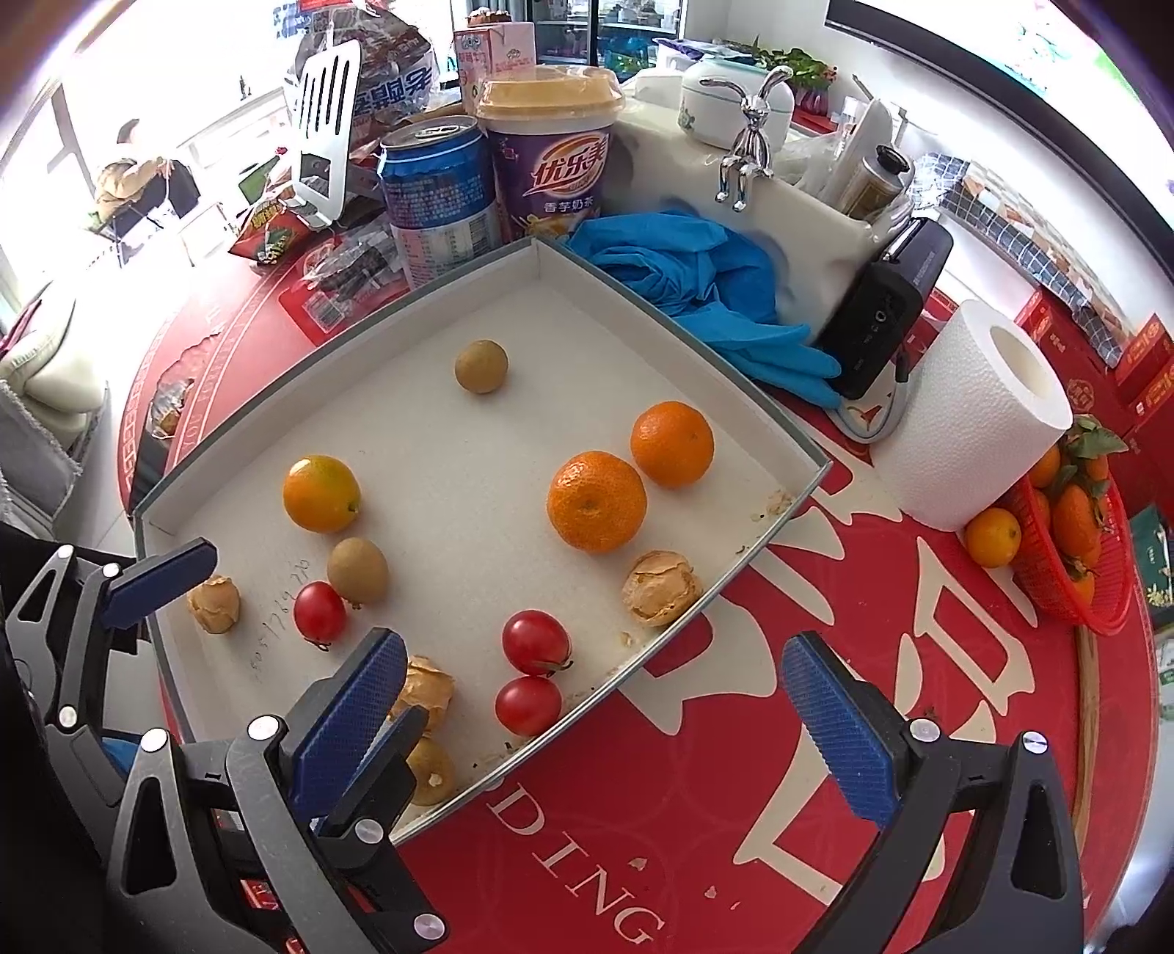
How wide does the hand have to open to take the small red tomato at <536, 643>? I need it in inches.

0.9

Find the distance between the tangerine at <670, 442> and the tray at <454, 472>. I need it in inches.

3.8

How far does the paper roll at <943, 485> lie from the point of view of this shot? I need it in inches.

6.7

